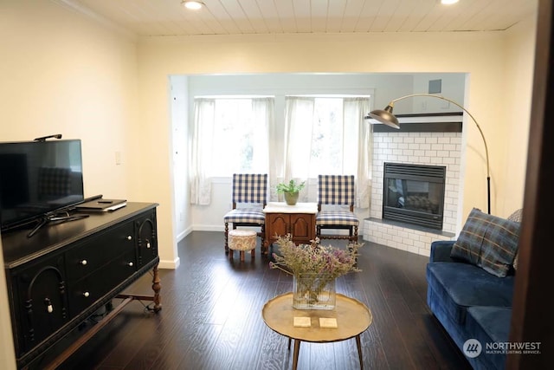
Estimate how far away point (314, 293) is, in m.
2.35
